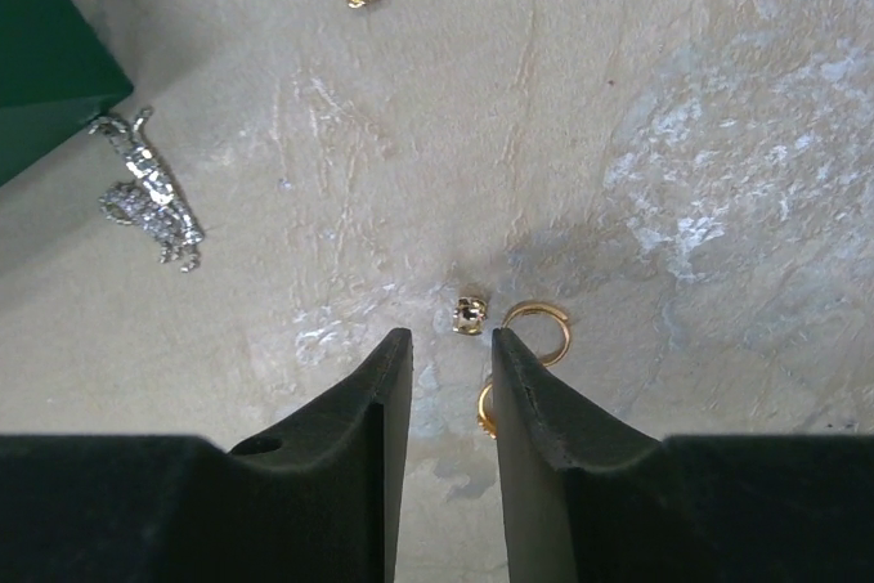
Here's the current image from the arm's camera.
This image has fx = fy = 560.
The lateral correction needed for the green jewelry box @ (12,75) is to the left.
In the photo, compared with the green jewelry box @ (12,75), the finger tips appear lower.
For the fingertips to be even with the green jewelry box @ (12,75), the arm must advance 1.3 inches.
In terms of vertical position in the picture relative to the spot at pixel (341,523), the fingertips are further up.
